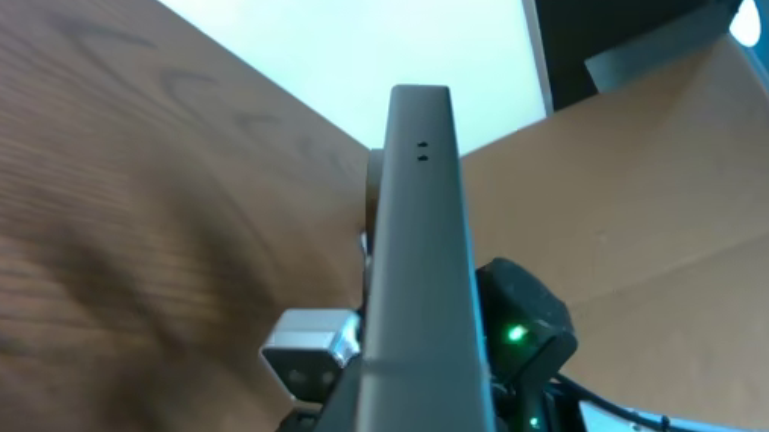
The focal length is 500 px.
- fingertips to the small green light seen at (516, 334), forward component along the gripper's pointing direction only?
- Roughly 139 mm.
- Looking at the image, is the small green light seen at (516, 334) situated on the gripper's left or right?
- Right for the small green light seen at (516, 334).
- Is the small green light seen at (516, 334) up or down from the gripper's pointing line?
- The gripper should go down.
